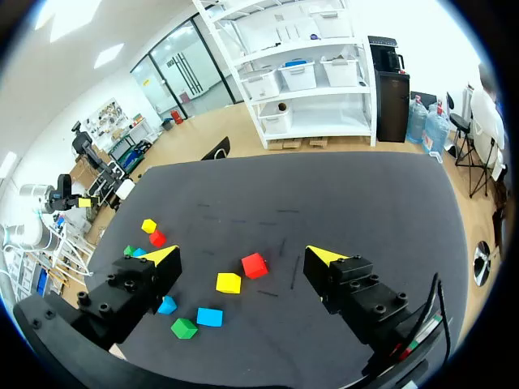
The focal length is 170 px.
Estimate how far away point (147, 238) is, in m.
0.429
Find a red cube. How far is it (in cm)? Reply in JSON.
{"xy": [255, 267], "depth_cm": 24.5}
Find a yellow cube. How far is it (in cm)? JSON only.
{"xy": [228, 281], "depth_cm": 24.2}
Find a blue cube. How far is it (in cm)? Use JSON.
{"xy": [212, 318], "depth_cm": 20.6}
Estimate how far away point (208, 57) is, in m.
2.833
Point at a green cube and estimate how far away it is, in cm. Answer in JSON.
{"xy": [182, 327], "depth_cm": 20.0}
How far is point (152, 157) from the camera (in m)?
3.421
